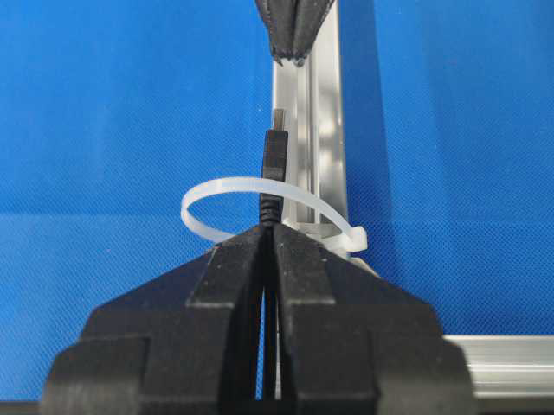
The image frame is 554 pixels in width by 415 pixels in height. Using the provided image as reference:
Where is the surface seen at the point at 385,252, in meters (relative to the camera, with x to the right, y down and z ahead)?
(0.046, 0.015, 0.230)

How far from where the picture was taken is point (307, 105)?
0.771 ft

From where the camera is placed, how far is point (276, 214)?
161 mm

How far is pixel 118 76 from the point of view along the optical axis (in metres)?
0.276

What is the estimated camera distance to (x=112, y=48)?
28.4cm

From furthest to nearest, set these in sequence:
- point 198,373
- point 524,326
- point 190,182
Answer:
point 190,182
point 524,326
point 198,373

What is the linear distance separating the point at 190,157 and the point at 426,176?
0.105 m

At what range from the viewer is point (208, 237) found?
18.4 centimetres

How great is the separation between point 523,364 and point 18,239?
0.198 meters

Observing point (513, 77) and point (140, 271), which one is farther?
point (513, 77)

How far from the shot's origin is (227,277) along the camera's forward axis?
9.8 cm

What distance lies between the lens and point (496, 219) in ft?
0.775

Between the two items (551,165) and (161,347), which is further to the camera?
(551,165)

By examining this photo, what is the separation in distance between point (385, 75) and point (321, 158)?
0.079 meters

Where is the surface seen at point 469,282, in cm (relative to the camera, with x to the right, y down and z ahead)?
(7.8, 2.7, 22.4)

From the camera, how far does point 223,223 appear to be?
0.237 meters

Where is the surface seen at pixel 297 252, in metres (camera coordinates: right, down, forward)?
(0.005, 0.008, 0.117)

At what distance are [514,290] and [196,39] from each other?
0.625ft

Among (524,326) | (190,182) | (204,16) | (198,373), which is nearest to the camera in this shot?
(198,373)

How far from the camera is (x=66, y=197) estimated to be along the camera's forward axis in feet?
0.801

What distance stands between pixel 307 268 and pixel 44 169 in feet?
0.607

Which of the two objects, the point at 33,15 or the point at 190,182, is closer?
the point at 190,182

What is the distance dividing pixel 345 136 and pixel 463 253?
0.074 meters
